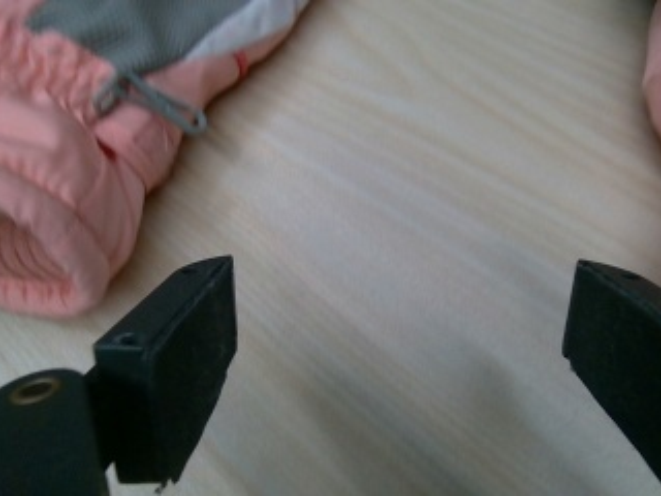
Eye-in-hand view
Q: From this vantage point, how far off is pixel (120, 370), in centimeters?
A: That's 6.4 cm.
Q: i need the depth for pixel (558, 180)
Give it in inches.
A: Pixel (558, 180) sits about 5.8 in away.
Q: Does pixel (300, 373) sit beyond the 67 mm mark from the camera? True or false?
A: True
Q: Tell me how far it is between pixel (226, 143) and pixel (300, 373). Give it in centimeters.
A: Estimated: 8.7 cm.
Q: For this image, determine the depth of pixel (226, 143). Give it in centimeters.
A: 16.5 cm from the camera.
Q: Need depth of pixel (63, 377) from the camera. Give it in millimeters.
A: Looks like 63 mm.
